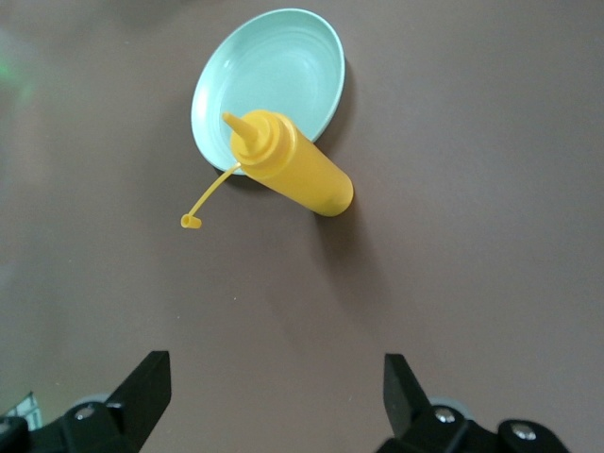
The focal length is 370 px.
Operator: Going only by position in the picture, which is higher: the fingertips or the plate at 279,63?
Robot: The plate at 279,63 is higher in the picture.
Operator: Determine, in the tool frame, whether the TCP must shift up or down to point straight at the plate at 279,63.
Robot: Move up.
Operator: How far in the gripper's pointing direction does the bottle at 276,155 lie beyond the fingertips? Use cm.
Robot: 7.7 centimeters ahead.
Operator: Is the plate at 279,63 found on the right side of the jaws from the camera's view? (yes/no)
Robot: No.
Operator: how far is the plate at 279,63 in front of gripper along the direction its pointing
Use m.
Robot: Still 0.289 meters.
